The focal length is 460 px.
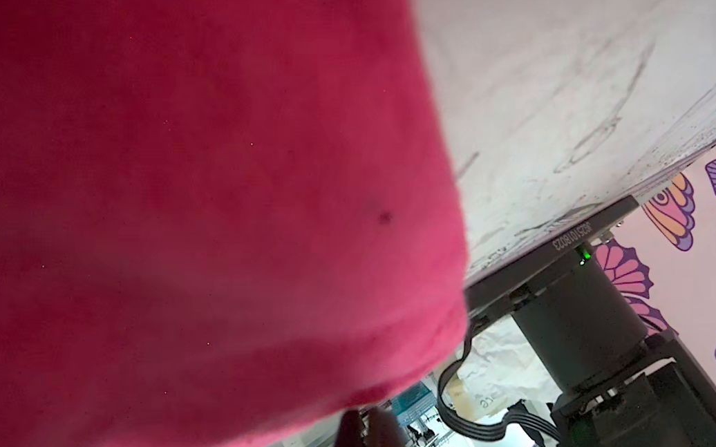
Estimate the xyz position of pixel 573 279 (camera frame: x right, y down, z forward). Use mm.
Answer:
(129, 30, 277)

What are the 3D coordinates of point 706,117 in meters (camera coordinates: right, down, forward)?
(0.176, -0.051, 0.225)

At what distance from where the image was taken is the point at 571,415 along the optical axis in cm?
27.4

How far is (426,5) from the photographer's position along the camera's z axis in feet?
0.121

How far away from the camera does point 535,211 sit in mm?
161

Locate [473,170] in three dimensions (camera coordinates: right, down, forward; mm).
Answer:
(20, -9, 81)

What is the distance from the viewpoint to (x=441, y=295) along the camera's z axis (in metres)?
0.094

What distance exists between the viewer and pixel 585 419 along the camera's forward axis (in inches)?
10.41

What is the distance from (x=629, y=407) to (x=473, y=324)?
0.087 meters

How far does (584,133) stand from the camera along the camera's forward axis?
0.103 metres

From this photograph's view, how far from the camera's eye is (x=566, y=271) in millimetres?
277

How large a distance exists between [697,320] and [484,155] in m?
0.594

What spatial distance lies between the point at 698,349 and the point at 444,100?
25.12 inches

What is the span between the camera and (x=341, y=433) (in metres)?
0.091

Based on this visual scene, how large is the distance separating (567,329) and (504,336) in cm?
40.6

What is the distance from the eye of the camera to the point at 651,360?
0.842ft

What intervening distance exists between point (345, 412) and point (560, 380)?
0.723ft
